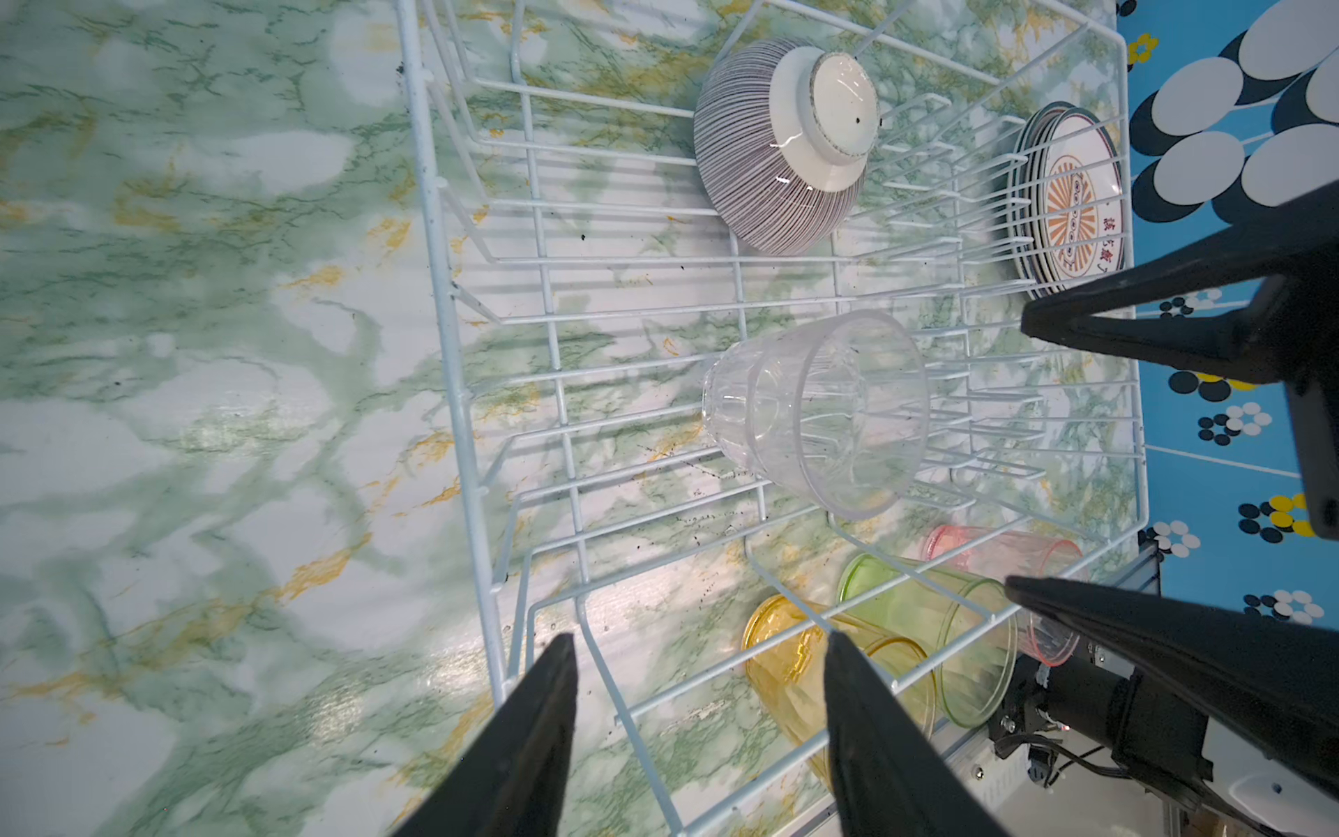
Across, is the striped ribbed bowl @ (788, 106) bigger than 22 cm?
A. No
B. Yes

A.

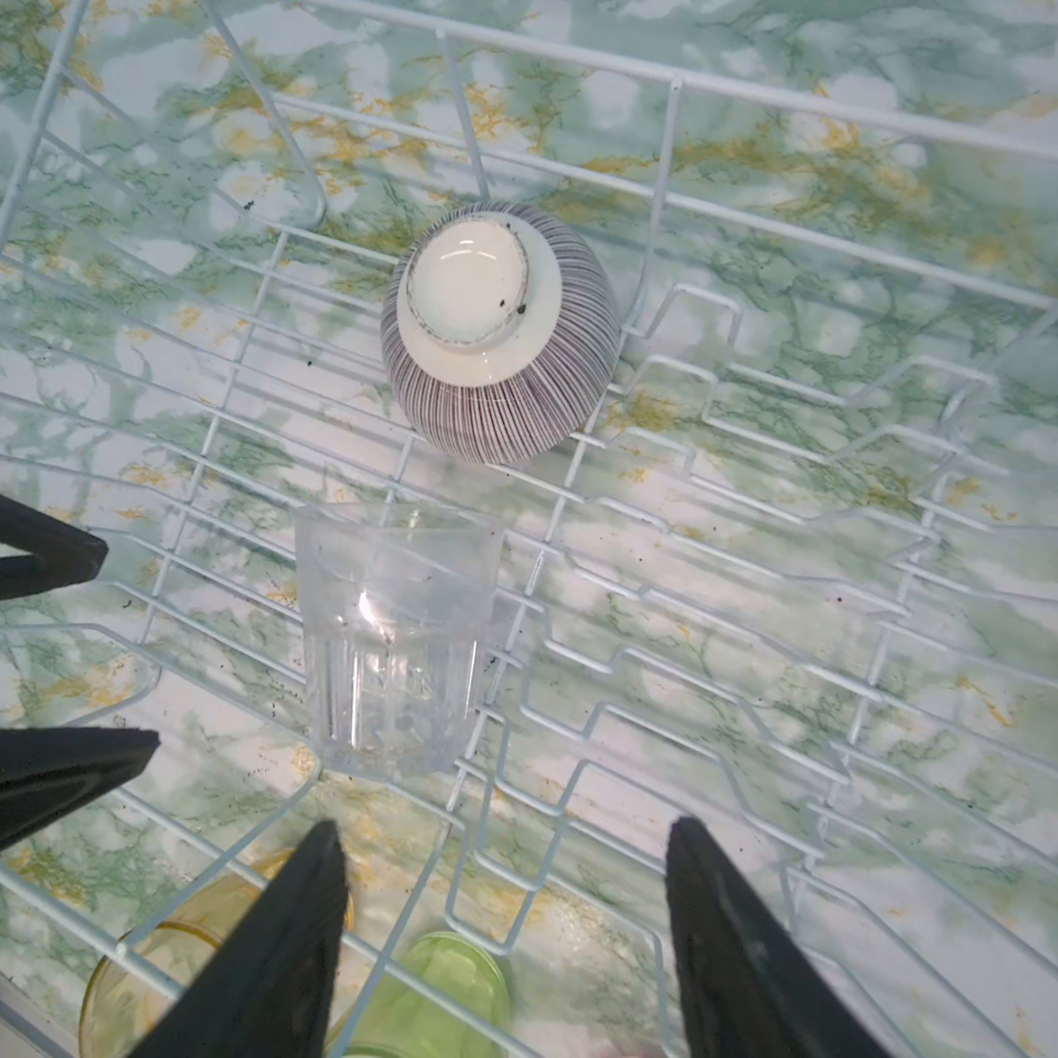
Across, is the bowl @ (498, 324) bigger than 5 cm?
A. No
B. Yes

B.

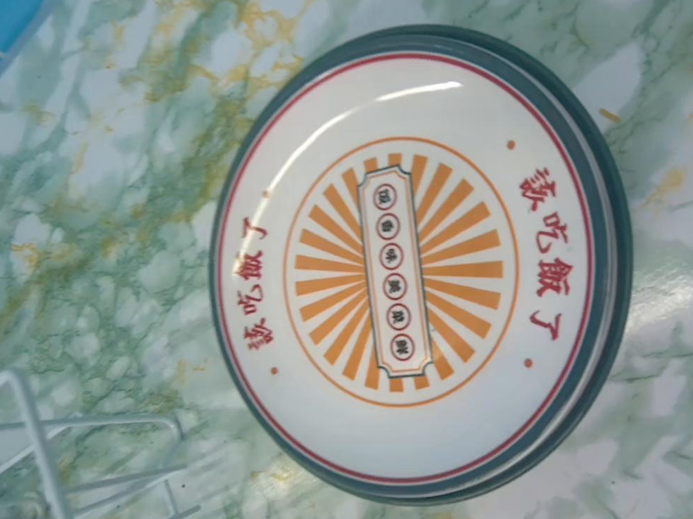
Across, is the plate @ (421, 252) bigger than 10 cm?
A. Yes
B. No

A.

